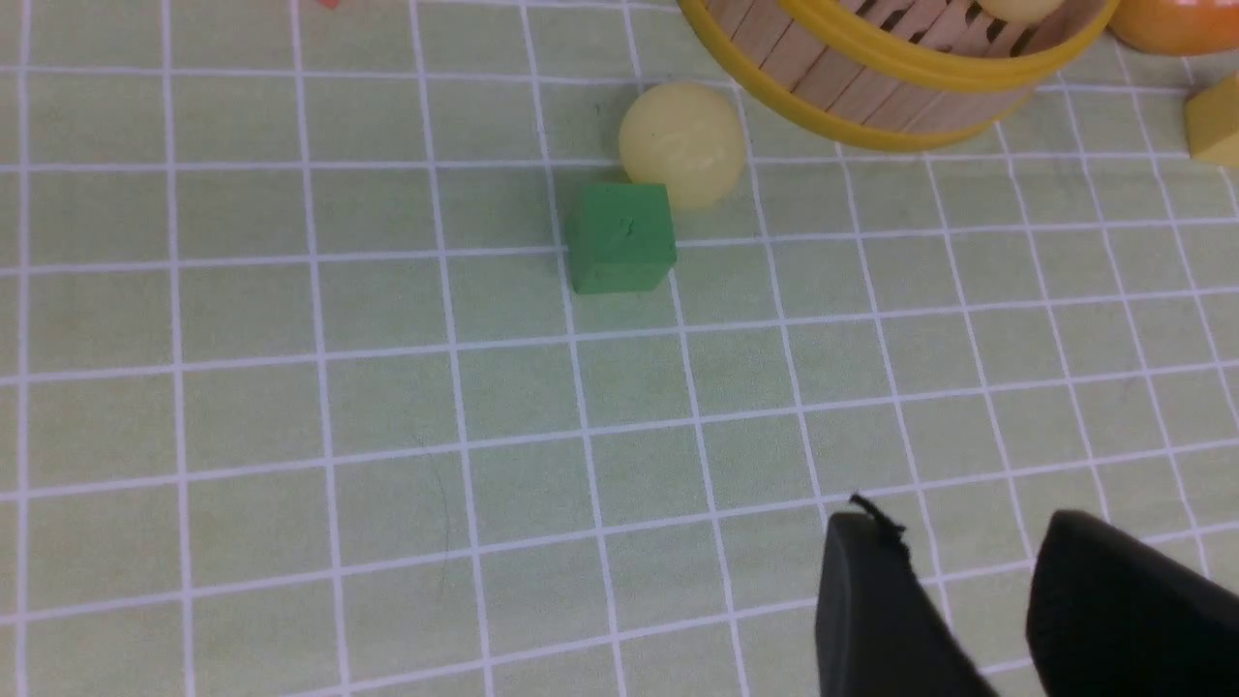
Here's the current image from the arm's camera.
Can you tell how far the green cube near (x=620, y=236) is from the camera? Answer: 0.339 m
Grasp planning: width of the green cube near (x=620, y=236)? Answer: 0.044 m
